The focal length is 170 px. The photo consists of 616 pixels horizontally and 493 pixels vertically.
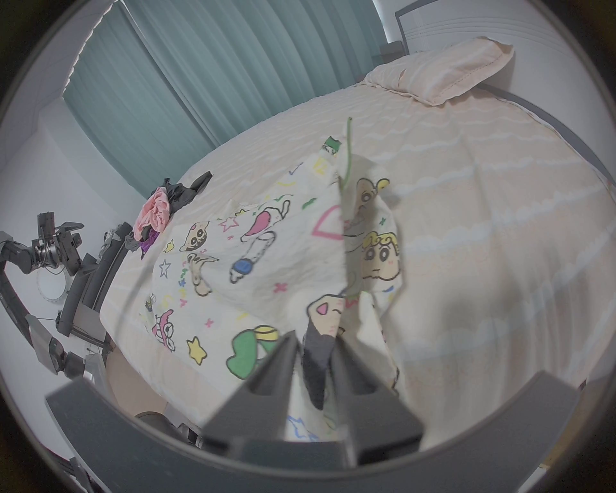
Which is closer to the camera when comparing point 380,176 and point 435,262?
point 435,262

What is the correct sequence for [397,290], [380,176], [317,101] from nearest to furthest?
[397,290], [380,176], [317,101]

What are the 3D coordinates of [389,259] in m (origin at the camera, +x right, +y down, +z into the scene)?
(0.060, 0.009, 0.113)

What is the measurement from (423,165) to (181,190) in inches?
31.88

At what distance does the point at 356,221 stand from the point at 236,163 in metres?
0.506

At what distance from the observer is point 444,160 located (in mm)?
157

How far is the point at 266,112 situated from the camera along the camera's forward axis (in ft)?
3.835

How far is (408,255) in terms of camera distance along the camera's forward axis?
0.120 m

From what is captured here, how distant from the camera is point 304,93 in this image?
1054 mm

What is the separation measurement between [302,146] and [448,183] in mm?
297

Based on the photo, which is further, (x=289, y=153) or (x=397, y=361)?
(x=289, y=153)

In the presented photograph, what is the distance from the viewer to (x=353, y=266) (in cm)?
12.9

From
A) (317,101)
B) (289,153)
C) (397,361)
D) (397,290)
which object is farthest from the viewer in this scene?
(317,101)

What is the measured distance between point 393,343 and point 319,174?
0.466 feet

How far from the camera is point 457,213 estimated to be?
118 millimetres

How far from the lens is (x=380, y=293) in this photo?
107 mm

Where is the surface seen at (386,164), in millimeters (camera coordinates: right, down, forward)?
(102, -108, 191)

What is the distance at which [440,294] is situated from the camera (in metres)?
0.094

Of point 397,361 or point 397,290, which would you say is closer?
point 397,361

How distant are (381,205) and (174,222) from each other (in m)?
0.579

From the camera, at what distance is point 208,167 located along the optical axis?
2.364 ft

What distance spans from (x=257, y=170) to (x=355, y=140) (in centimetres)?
22.1

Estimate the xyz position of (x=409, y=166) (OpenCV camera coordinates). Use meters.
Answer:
(0.125, -0.100, 0.174)
